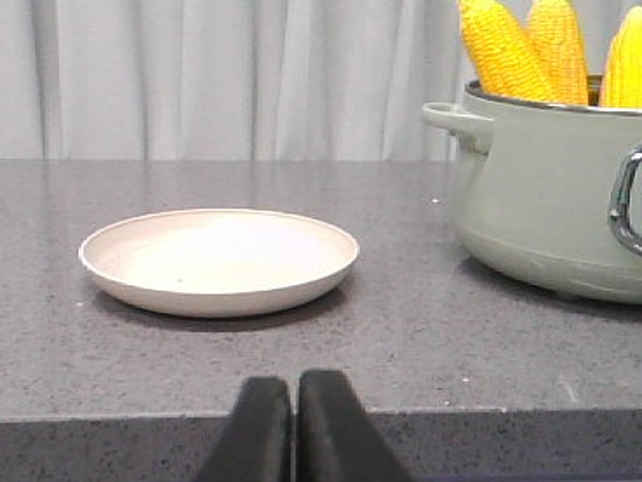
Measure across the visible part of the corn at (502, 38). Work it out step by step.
Actual size ~ 4.2 cm
Edge pixels: (469, 52), (524, 30)
Apparent size = sqrt((524 - 469)**2 + (52 - 30)**2) = 59 px
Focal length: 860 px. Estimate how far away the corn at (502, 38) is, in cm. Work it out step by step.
Depth = focal length * actual size / apparent size = 860 * 4.2 / 59 = 61.2 cm
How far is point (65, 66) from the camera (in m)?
1.001
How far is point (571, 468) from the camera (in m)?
0.452
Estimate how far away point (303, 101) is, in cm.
102.5
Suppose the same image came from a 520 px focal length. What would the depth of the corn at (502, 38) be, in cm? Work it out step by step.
Depth = focal length * actual size / apparent size = 520 * 4.2 / 59 = 37.0 cm
